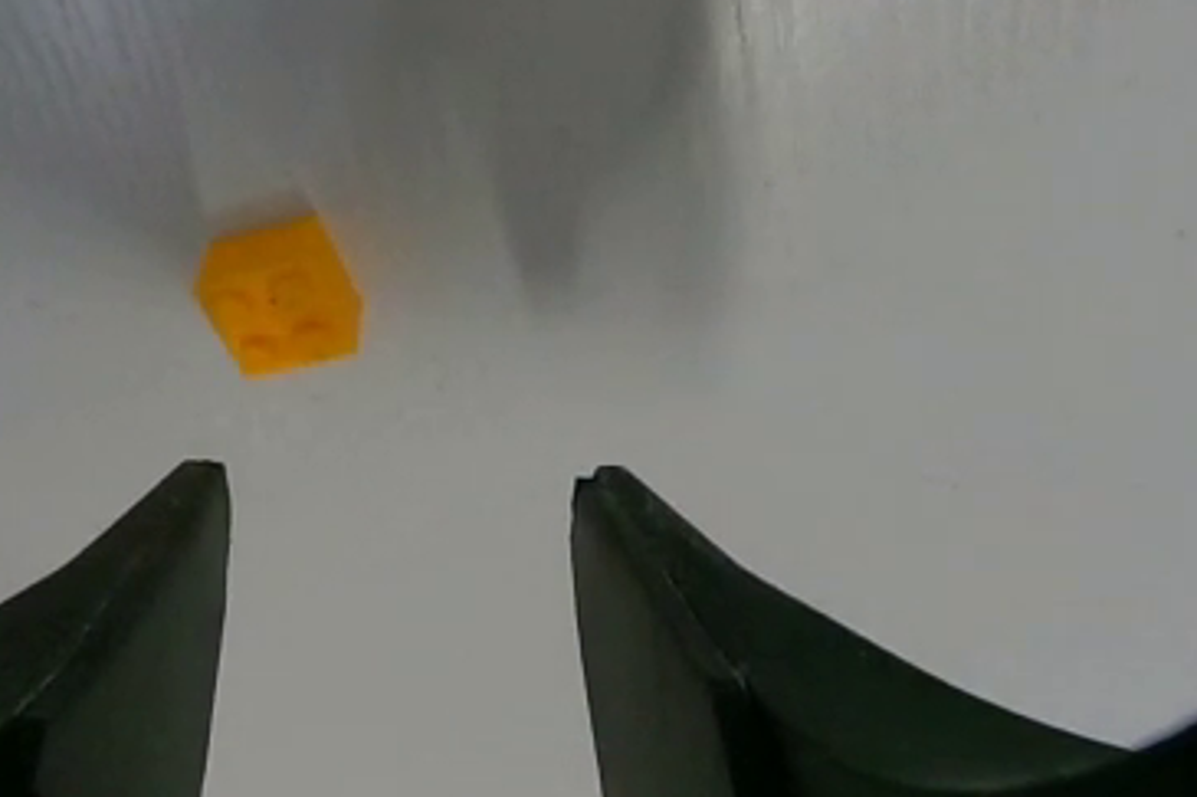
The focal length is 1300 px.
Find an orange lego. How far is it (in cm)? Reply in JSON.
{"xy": [277, 290], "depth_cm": 15.8}
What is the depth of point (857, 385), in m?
0.17
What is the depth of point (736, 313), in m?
0.17
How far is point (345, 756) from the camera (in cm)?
24.0
